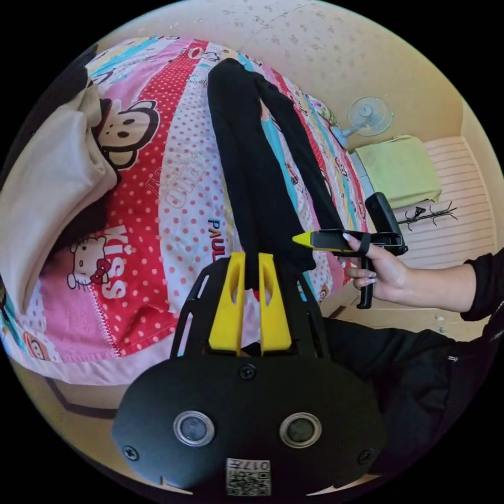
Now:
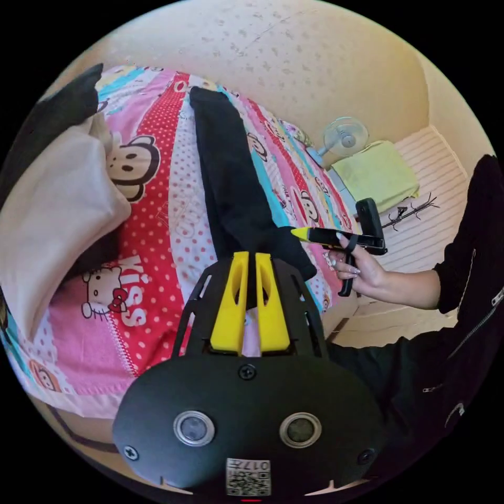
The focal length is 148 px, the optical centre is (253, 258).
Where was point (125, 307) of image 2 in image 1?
[107, 279]
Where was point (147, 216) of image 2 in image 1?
[137, 184]
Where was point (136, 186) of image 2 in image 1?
[129, 152]
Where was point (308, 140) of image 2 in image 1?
[334, 119]
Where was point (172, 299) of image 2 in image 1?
[154, 272]
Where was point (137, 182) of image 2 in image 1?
[131, 148]
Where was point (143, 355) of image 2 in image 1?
[120, 327]
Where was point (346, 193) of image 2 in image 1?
[366, 181]
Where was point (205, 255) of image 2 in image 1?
[195, 228]
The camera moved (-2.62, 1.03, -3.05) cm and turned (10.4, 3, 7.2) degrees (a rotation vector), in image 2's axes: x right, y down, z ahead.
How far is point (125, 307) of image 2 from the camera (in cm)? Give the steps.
In image 1: (107, 279)
Lens distortion: too large to triangulate
Estimated depth ≈ 16.0 cm
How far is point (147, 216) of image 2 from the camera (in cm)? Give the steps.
In image 1: (137, 184)
Lens distortion: too large to triangulate
Estimated depth ≈ 22.7 cm
